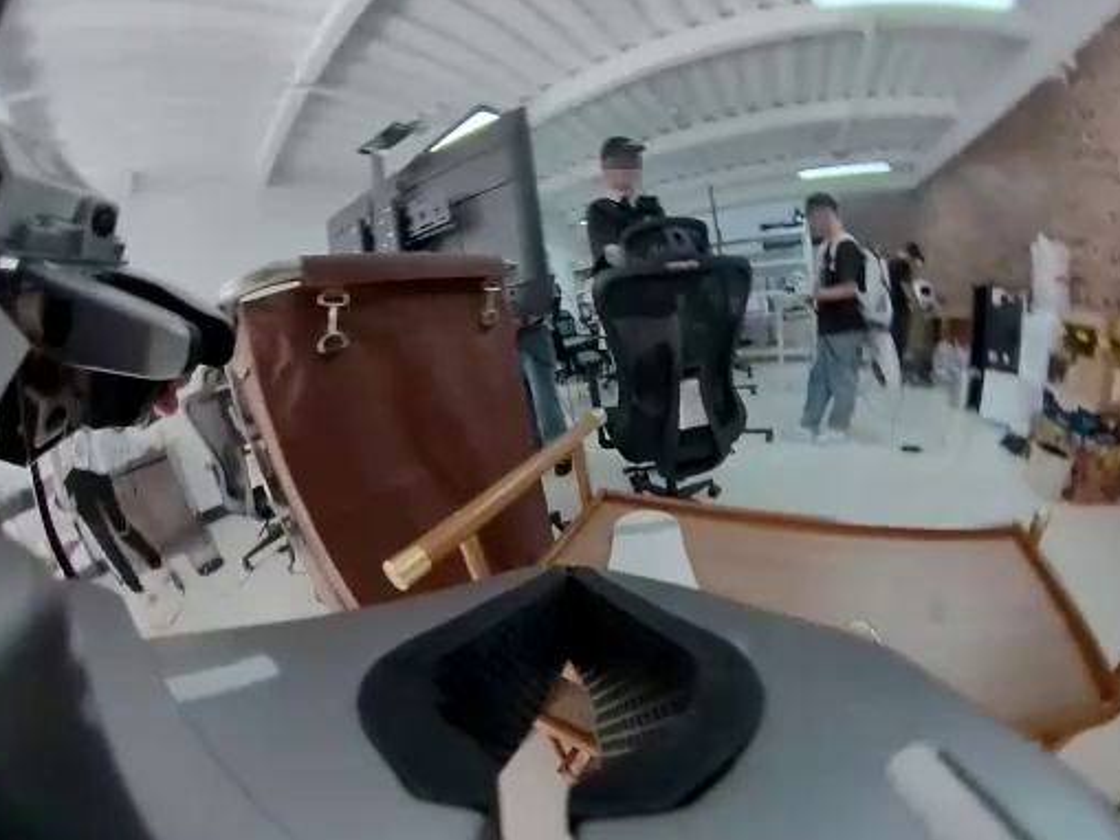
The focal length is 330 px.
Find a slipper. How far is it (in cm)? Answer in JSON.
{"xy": [650, 548], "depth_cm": 40.4}
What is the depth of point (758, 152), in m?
3.420
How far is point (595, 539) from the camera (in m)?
0.448
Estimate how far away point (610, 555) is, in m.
0.405
